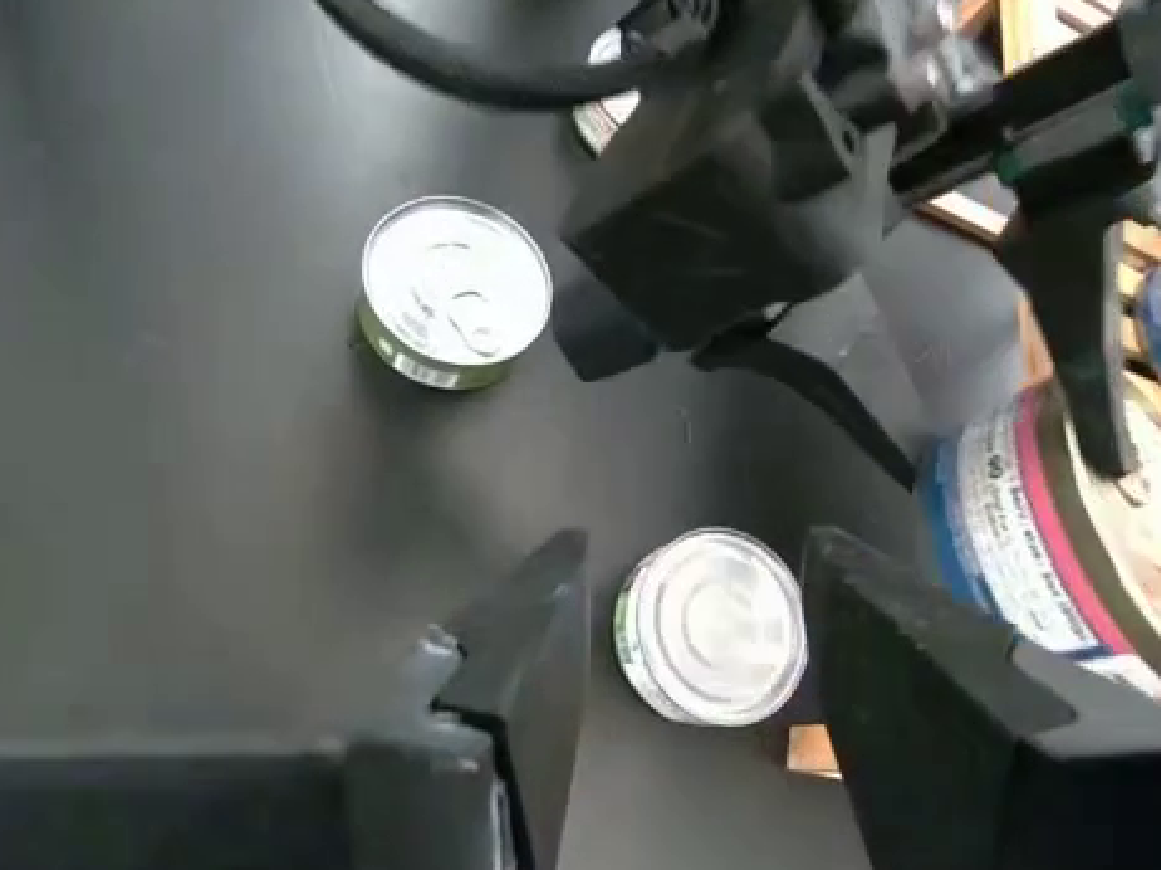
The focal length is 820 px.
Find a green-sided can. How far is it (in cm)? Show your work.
Pixel: (707, 632)
Edge pixels: (711, 526), (711, 725)
Size in pixels = 725 − 526 = 199 px
Actual size ≈ 8.5 cm
Depth = focal length × actual size ÷ size in pixels = 820 × 8.5 ÷ 199 = 35.0 cm
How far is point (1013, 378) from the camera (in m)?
0.537
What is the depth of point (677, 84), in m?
0.152
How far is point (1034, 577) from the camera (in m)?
0.174
